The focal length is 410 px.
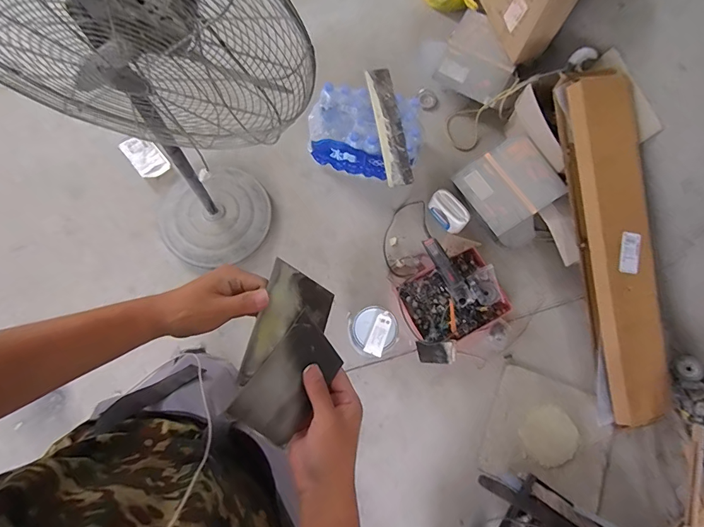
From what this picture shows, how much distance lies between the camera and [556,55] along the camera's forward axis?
1.538 metres

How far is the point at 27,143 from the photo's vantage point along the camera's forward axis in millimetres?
1512

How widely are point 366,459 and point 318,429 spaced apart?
1043 millimetres

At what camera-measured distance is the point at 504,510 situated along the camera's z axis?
1.186m

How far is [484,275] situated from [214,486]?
1202mm

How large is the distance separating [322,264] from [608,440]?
3.644 feet

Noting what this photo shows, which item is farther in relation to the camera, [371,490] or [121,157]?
[121,157]

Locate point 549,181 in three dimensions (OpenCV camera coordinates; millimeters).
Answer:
(670, -279, 1383)

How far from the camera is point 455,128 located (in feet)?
5.292

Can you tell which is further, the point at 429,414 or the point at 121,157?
the point at 121,157

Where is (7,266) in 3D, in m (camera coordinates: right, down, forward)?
(-1.242, 0.010, 1.473)

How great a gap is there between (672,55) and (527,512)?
137.4cm

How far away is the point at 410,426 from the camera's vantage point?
135.2cm

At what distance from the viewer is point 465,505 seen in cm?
128.1

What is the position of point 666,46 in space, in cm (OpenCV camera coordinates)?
(91.5, -63.2, 118.7)

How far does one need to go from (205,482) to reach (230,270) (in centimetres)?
20.8

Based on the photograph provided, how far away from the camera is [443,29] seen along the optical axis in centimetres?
180.3

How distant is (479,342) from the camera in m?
1.411

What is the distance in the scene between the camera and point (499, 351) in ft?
4.641

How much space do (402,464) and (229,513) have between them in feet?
3.411

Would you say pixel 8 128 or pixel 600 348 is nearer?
pixel 600 348
